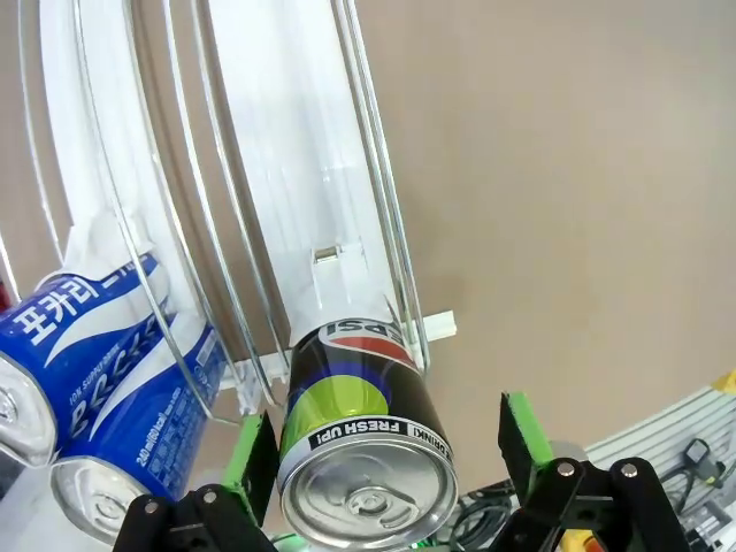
Operator: Please tell me the depth of the surface at column 443, row 450 as seen from the camera. Answer in mm. No need to be exact.
Robot: Approx. 113 mm.
Operator: Depth reading at the surface at column 687, row 129, in mm? No need to be exact.
Robot: Approx. 236 mm.
Operator: At what distance from the camera does the surface at column 20, row 230 appear, in mm? No need to be exact.
Robot: Approx. 206 mm.
Operator: In terms of depth, which comes first from the camera: the surface at column 702, row 197 or the surface at column 442, row 444?
Robot: The surface at column 442, row 444.
